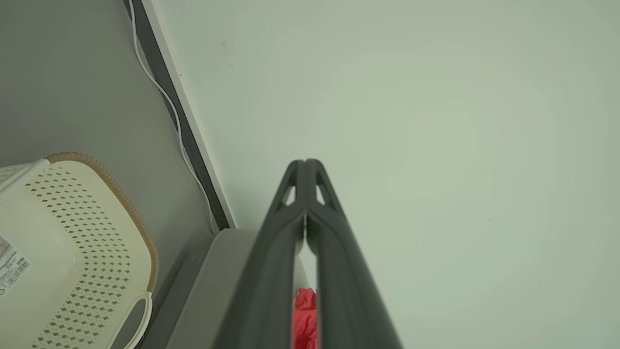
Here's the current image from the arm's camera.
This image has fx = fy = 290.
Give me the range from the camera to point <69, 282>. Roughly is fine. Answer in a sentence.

The camera sees point <69, 282> at a depth of 43 centimetres.

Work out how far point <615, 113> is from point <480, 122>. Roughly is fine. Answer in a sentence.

The straight-line distance between point <615, 113> and point <480, 122> is 24 centimetres.

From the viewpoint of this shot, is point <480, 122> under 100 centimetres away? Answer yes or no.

Yes

